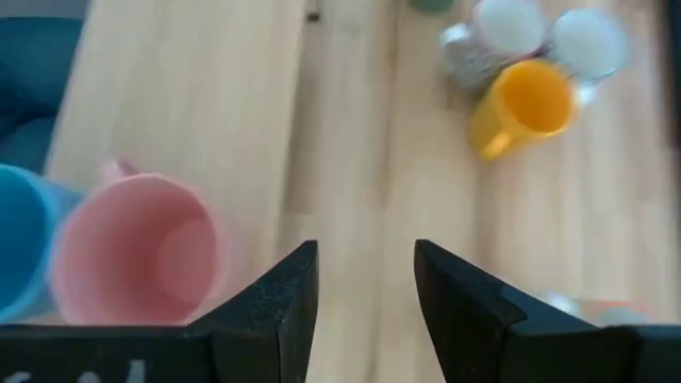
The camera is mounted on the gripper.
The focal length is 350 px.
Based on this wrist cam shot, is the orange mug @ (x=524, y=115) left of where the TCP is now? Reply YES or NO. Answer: NO
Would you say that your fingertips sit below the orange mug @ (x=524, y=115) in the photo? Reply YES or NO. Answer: YES.
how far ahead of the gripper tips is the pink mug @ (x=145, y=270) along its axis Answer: 12.3cm in the pointing direction.
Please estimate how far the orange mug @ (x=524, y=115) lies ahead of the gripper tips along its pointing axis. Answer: 34.2cm or so.
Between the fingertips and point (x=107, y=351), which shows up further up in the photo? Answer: In the photo, the fingertips appear further up.
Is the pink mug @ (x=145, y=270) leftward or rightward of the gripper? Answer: Confirmed: left.
